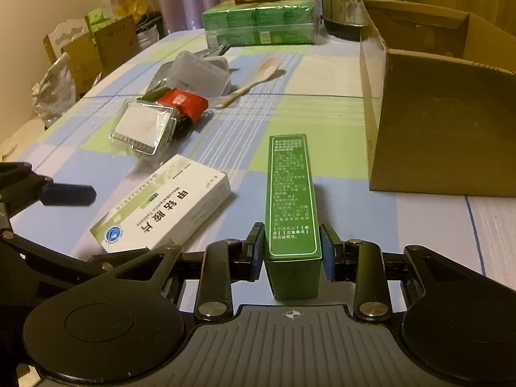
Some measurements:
With the white box at pixel 169,205 as the goal, is the required motion of the brown cardboard carton at pixel 467,111 to the left or to the right in the image?
=> left
Horizontally in the image, is the long green medicine box at pixel 292,235 on the left or the right of the brown cardboard carton at pixel 467,111?
=> left
Which vertical direction in the frame gets the brown cardboard carton at pixel 467,111 over to the white box at pixel 169,205?
=> down
